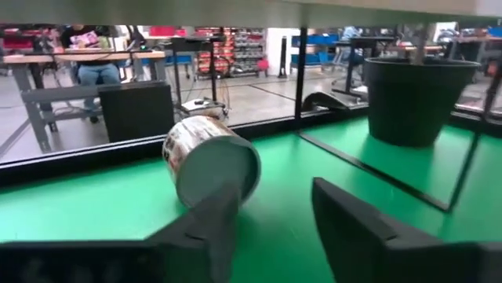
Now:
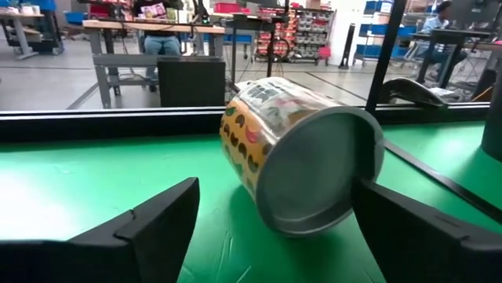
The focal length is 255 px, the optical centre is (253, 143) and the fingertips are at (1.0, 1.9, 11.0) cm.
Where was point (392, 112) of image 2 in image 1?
[313, 117]
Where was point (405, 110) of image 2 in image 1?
[321, 114]
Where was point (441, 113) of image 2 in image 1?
[347, 113]
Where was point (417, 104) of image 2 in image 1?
[330, 109]
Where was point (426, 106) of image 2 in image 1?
[335, 110]
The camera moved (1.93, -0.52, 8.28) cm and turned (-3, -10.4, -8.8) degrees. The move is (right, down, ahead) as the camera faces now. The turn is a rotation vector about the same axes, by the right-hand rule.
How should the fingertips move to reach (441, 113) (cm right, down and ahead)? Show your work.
Same point in image 1: (347, 113)
Lens distortion: small
Without the rotation = (347, 113) rotated by (3, 10.4, 8.8) degrees = (410, 116)
Disparity in x = 410 - 441 = -31 px
Pixels from centre = 410 - 253 = 157 px
Depth = (focal length * move right - pixels from centre * move ahead) / disparity = (255 * 1.93 - 157 * 8.28) / (-31) = (492.15 - 1299.96) / (-31) = -807.81 / (-31) = 26.1 cm
Right of the camera: about 19.5 cm
Down from the camera: about -3.1 cm
Offset = (right, down, depth) - fingertips = (19.5, -3.1, 26.1) - (1.0, 1.9, 11.0) = (18.5, -5.0, 15.1) cm
Between the fingers? no
